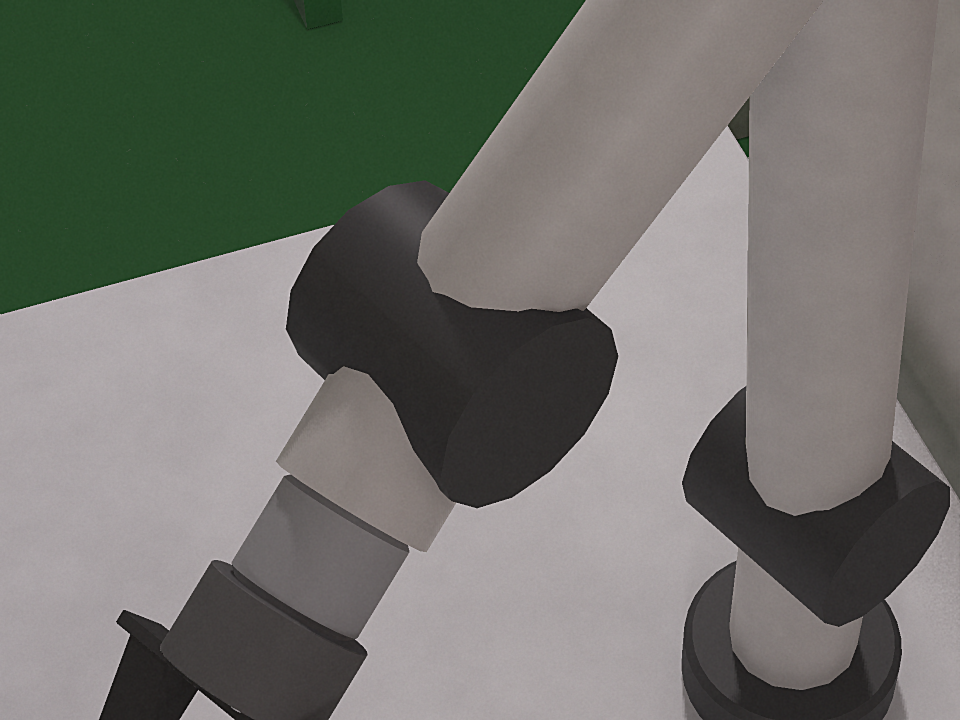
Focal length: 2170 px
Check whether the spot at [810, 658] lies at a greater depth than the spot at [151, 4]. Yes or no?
No
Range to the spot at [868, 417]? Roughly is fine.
Estimated at 0.9 m.
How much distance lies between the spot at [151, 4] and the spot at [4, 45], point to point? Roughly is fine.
Roughly 0.2 m.
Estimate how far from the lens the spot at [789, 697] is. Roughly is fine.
1.1 m.
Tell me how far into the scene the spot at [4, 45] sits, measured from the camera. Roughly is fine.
The camera is 2.7 m from the spot at [4, 45].
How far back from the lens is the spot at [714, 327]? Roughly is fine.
1.3 m or so.
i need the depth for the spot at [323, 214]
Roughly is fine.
Approximately 2.5 m.
